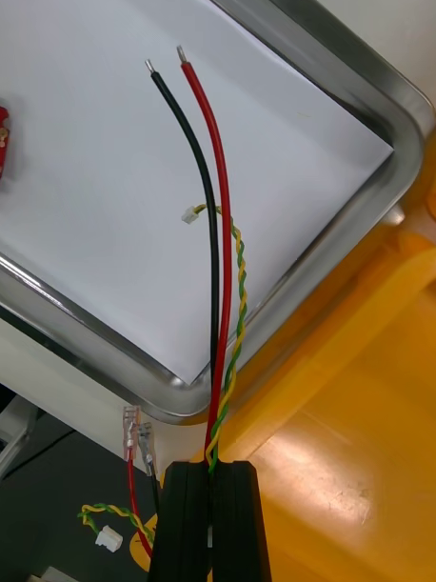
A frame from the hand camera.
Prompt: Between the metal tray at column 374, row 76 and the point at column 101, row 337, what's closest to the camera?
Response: metal tray at column 374, row 76

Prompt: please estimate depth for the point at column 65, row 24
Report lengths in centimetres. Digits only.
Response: 21.4

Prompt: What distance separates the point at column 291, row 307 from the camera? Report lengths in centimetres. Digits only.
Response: 23.5

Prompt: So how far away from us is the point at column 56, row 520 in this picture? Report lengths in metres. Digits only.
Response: 0.915

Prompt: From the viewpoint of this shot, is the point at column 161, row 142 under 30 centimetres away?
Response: Yes.

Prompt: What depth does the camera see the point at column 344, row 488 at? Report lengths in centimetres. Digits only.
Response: 31.2

